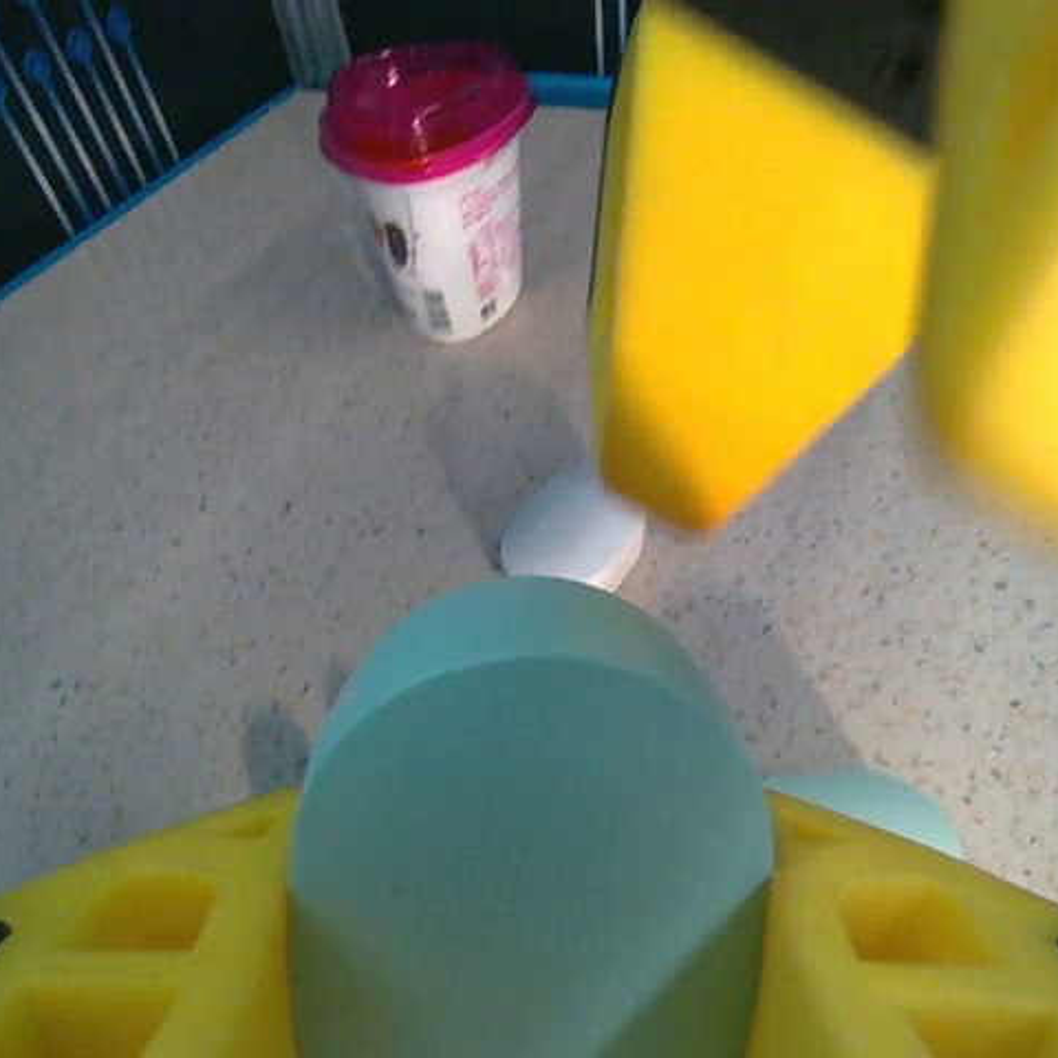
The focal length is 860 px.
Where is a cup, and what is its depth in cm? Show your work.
Location: (428, 188)
Edge pixels: (411, 320), (431, 45)
Size in pixels = √((431 − 411)² + (320 − 45)²) = 276 px
Physical size ≈ 12.0 cm
Depth = focal length × physical size / size in pixels = 860 × 12.0 / 276 = 37.4 cm
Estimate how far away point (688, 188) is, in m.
0.095
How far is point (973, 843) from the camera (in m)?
0.232
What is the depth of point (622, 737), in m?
0.064
